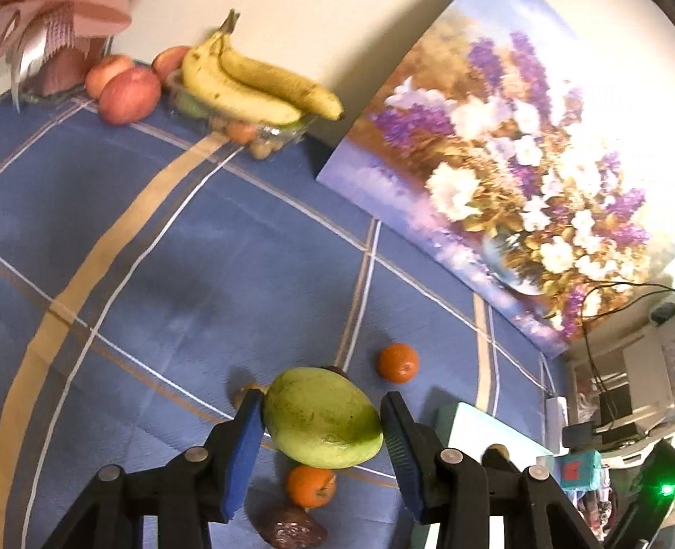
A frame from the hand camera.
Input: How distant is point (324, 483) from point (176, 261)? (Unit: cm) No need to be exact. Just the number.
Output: 21
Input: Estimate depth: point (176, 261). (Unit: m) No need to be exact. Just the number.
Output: 0.23
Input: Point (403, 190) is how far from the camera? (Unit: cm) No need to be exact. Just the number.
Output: 37
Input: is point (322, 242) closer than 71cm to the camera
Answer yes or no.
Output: Yes
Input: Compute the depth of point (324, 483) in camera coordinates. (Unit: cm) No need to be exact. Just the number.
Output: 17
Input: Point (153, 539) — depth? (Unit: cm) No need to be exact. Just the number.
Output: 11
